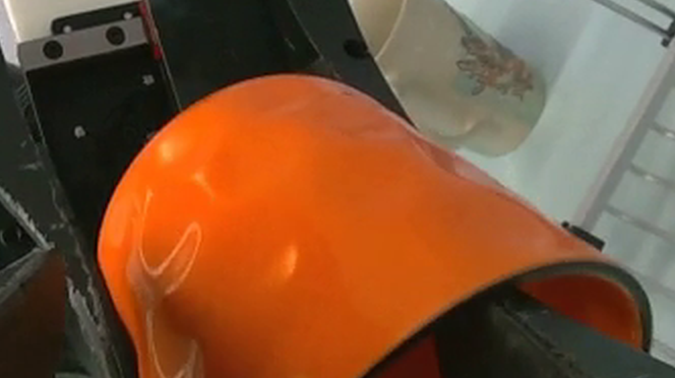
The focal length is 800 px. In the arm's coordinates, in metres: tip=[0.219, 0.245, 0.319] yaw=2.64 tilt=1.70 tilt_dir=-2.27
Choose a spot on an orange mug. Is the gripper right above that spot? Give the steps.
Orange mug: pixel (287, 234)
Where the gripper would land: (246, 263)
Offset right in the picture ≈ 0.018 m
Offset up in the picture ≈ -0.013 m (measured in the arm's xy plane; from this camera angle, the point appears above the landing spot)
Picture right, in the arm's axes = (cos(yaw), sin(yaw)) = (cos(2.64), sin(2.64)) = (-0.877, 0.481)
Picture up, in the arm's axes = (-sin(yaw), cos(yaw)) = (-0.481, -0.877)
Move = offset right × picture right + offset up × picture up = 0.018 × (-0.877, 0.481) + (-0.013) × (-0.481, -0.877) = (-0.010, 0.020) m
Target = tip + move = (0.219, 0.245) + (-0.010, 0.020) = (0.209, 0.265) m
Length of the move = √((-0.010)² + 0.020²) = 0.022 m
Lined up (within 0.02 m)? 0.022 ≥ 0.02, so no
